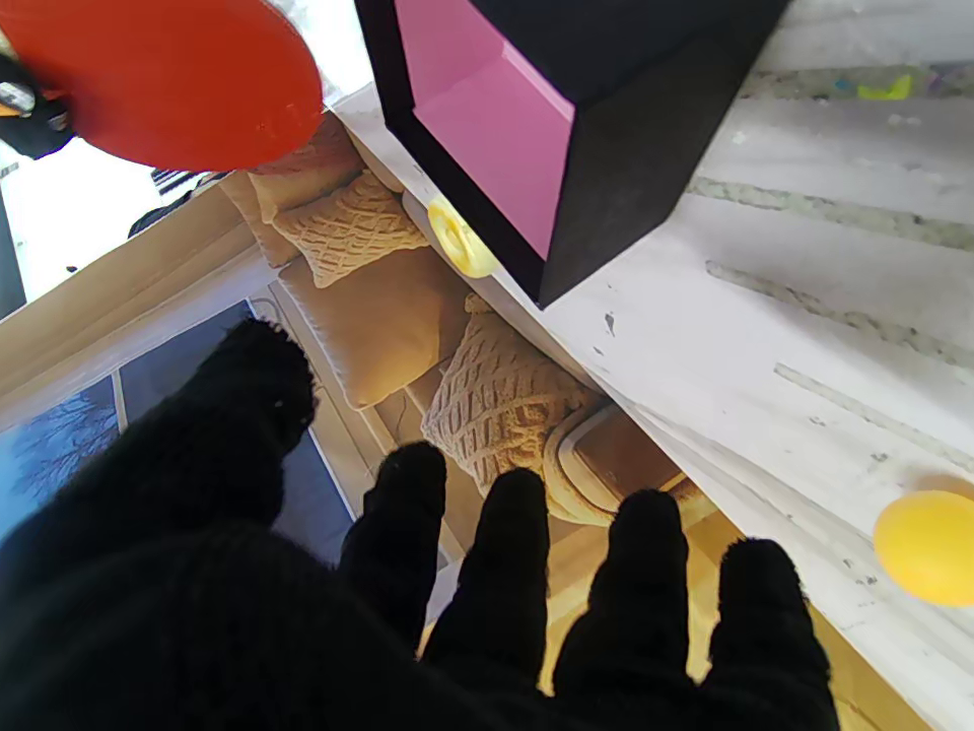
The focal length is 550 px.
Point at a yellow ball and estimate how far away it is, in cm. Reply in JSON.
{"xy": [942, 549], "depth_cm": 19.3}
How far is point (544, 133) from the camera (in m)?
0.271
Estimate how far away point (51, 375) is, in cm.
86.4
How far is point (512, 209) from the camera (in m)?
0.254
